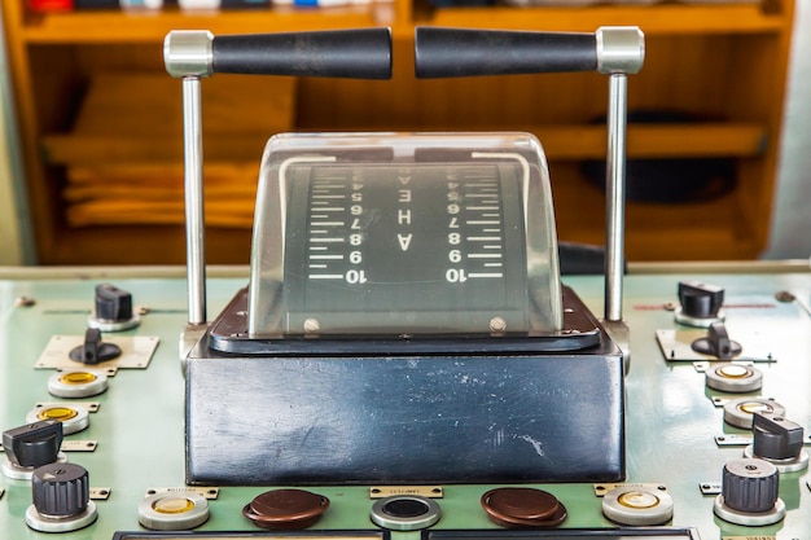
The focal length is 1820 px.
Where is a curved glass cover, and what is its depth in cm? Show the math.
Position in the image: (404, 237)
Endpoints: (254, 237), (555, 235)
Size in pixels = sqrt((555 - 254)^2 + (237 - 235)^2) = 301 px
Physical size ≈ 15.4 cm
Depth = focal length * physical size / size in pixels = 1820 * 15.4 / 301 = 93.1 cm
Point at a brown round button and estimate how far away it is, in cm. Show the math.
Position in the image: (286, 509)
Endpoints: (242, 512), (328, 505)
Size in pixels = sqrt((328 - 242)^2 + (512 - 505)^2) = 86 px
Physical size ≈ 4.1 cm
Depth = focal length * physical size / size in pixels = 1820 * 4.1 / 86 = 86.8 cm
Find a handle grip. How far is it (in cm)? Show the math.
Position in the image: (280, 55)
Endpoints: (163, 55), (389, 55)
Size in pixels = 389 - 163 = 226 px
Physical size ≈ 11.7 cm
Depth = focal length * physical size / size in pixels = 1820 * 11.7 / 226 = 94.2 cm
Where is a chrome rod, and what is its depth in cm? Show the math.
Position in the image: (616, 197)
Endpoints: (613, 319), (618, 73)
Size in pixels = sqrt((618 - 613)^2 + (319 - 73)^2) = 246 px
Physical size ≈ 12.9 cm
Depth = focal length * physical size / size in pixels = 1820 * 12.9 / 246 = 95.4 cm
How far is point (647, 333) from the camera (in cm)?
112.2
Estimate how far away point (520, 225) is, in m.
0.932
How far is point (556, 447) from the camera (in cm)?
90.2
